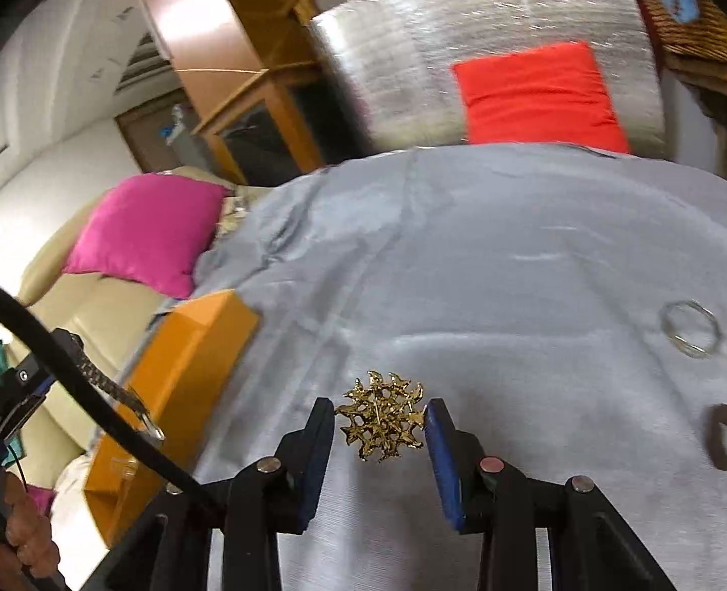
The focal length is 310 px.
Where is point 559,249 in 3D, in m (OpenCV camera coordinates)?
(0.207, -0.053, 0.280)

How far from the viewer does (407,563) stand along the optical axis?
0.130 meters

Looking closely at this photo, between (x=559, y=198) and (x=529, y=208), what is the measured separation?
0.173ft

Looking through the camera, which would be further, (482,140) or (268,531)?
(482,140)

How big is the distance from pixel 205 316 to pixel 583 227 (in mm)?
542

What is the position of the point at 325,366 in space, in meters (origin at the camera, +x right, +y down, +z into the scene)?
(-0.039, 0.071, 0.305)

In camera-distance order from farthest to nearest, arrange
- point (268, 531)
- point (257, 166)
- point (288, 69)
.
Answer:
point (257, 166), point (288, 69), point (268, 531)

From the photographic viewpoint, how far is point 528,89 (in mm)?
537

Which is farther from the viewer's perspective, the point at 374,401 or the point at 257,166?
the point at 257,166

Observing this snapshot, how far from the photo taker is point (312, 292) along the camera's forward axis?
402 millimetres

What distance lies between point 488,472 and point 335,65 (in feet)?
3.553

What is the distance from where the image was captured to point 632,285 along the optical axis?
19.9 centimetres

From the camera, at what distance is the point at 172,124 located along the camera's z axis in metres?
3.519

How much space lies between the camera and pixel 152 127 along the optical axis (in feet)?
10.735

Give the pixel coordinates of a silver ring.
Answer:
[690,327]

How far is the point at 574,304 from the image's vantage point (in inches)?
8.61

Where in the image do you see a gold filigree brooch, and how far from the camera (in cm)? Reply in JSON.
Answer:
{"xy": [381, 415], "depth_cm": 11.1}

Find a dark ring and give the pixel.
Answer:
(724, 438)

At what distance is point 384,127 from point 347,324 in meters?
0.827

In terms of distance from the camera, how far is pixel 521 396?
18.6 cm
